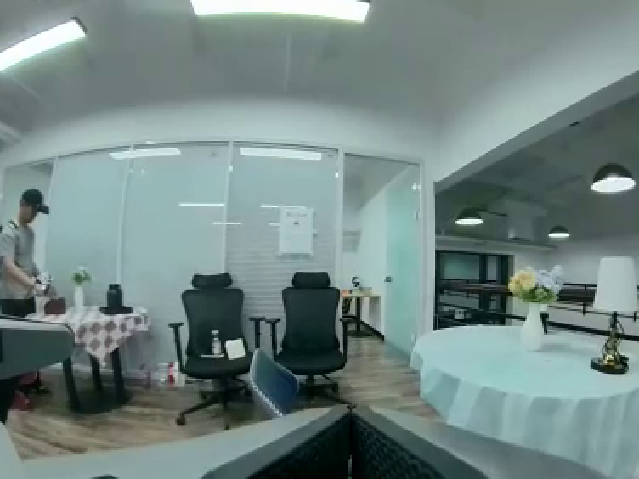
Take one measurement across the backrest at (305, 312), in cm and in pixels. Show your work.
Physical size ≈ 45.8 cm
Edge pixels: (284, 312), (337, 312)
Size in pixels = 337 − 284 = 53 px
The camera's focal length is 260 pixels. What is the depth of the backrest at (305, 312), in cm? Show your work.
Depth = focal length × physical size / size in pixels = 260 × 45.8 / 53 = 224.7 cm
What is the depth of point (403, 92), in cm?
271.5
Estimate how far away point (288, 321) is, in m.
2.148
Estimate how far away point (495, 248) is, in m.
5.665
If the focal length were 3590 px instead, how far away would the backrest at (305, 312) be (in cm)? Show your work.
Depth = focal length × physical size / size in pixels = 3590 × 45.8 / 53 = 3102.3 cm
